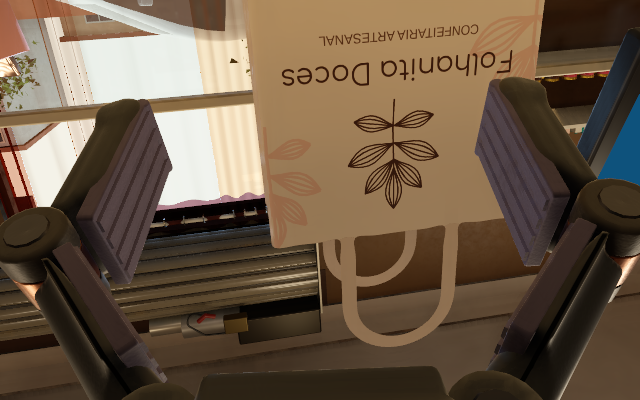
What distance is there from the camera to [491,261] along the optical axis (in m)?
3.126

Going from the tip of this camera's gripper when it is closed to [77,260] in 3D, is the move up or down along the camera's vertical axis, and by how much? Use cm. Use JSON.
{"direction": "down", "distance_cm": 3.1}

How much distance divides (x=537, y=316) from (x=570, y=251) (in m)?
0.016

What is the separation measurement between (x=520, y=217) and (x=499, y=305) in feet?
10.904

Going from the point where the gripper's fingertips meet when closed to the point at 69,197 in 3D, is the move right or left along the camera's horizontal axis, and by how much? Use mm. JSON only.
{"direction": "left", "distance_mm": 53}

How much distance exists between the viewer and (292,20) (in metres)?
0.388

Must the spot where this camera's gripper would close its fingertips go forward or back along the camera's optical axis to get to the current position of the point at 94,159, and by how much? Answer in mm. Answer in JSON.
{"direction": "back", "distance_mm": 24}

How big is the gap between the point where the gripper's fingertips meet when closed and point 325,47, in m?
0.287

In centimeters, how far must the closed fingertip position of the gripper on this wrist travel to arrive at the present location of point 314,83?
28.8

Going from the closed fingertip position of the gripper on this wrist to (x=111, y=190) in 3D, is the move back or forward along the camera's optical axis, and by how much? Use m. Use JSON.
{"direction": "back", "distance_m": 0.028}

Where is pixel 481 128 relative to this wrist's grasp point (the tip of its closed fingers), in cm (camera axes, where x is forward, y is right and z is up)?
(-0.1, 4.5, 0.0)

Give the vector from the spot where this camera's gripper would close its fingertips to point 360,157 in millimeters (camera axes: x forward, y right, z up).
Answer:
(311, 37, 20)

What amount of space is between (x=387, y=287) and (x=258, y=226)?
99.2cm

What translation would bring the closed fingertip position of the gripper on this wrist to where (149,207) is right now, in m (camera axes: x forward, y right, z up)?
(-0.008, -0.045, -0.022)

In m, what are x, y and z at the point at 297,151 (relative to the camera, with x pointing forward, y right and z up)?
(0.434, -0.020, 0.044)

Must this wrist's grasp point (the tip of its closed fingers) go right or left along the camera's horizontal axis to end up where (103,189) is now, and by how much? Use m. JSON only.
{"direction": "left", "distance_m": 0.047}

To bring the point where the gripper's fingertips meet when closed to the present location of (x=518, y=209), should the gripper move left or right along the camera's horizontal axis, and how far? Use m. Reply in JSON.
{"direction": "right", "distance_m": 0.046}

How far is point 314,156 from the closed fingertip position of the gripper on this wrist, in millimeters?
304

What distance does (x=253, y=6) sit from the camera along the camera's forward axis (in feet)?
1.241

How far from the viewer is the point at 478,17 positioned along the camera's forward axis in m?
0.412
